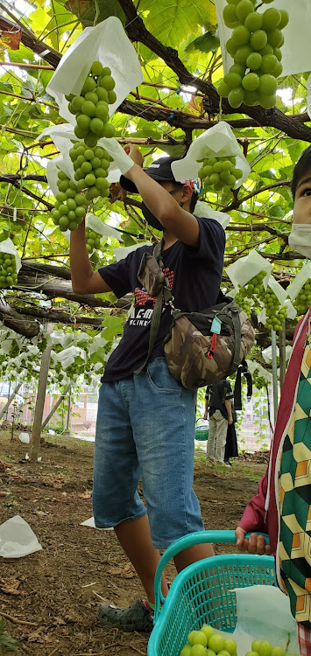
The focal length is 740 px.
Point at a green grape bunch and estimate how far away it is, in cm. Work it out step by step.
Pixel: (94, 106)
Endpoints: (88, 147), (100, 62)
Span in the image = sqrt((100 - 88)^2 + (147 - 62)^2) = 86 px
Real span ≈ 18.0 cm
Distance from the camera = focal length * real span / span in the image = 740 * 18.0 / 86 = 154.9 cm
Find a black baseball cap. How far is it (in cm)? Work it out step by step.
Pixel: (153, 172)
Endpoints: (123, 187), (180, 158)
Span in the image = sqrt((180 - 123)^2 + (187 - 158)^2) = 64 px
Real span ≈ 20.1 cm
Distance from the camera = focal length * real span / span in the image = 740 * 20.1 / 64 = 232.4 cm
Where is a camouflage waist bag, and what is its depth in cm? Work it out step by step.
Pixel: (198, 333)
Endpoints: (140, 267), (231, 372)
Span in the image = sqrt((231 - 140)^2 + (372 - 267)^2) = 139 px
Real span ≈ 43.4 cm
Distance from the camera = focal length * real span / span in the image = 740 * 43.4 / 139 = 231.1 cm
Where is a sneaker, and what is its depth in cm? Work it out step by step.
Pixel: (127, 617)
Endpoints: (98, 613), (152, 619)
Span in the image = sqrt((152 - 98)^2 + (619 - 613)^2) = 54 px
Real span ≈ 20.3 cm
Distance from the camera = focal length * real span / span in the image = 740 * 20.3 / 54 = 278.2 cm
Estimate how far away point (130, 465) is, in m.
2.505
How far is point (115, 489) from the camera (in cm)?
251.0
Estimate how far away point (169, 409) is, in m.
2.280
